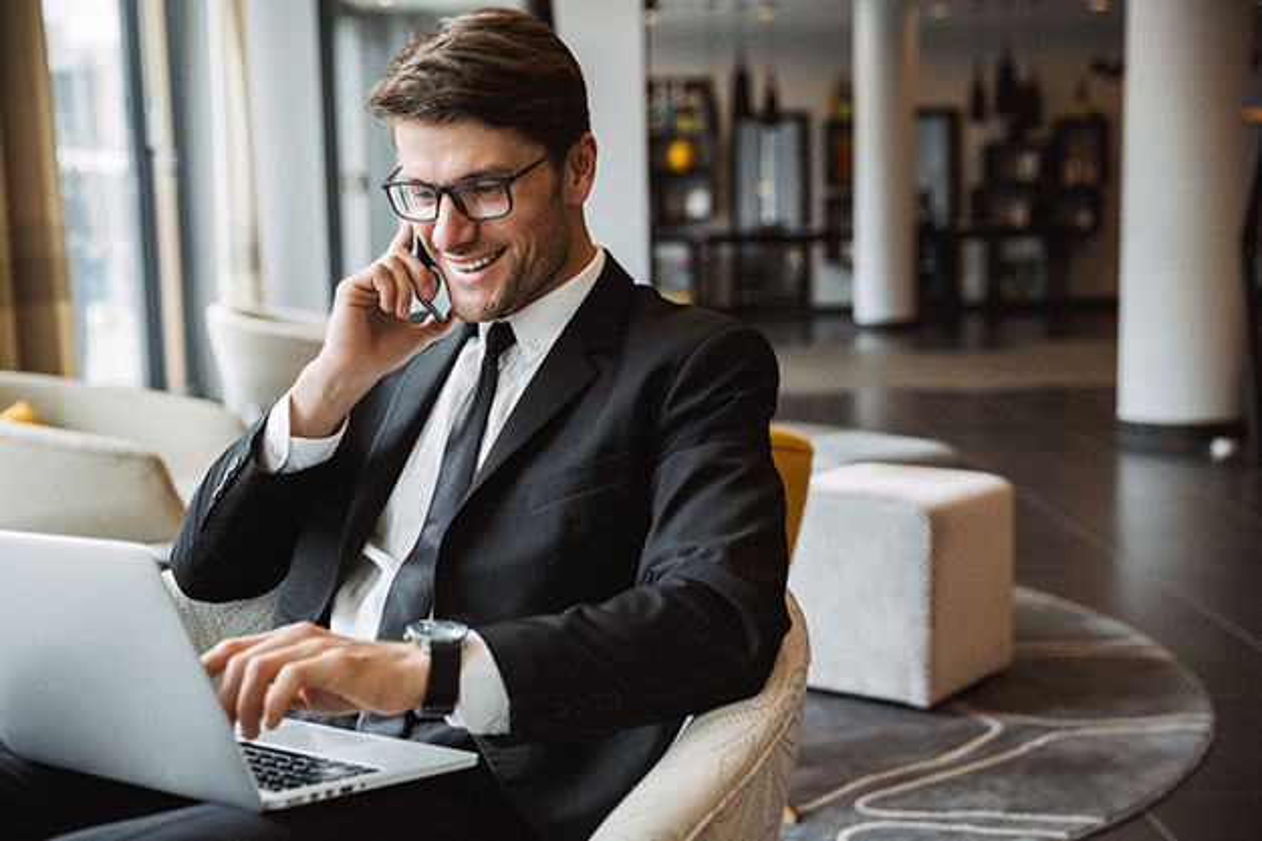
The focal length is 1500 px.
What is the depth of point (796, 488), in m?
2.885
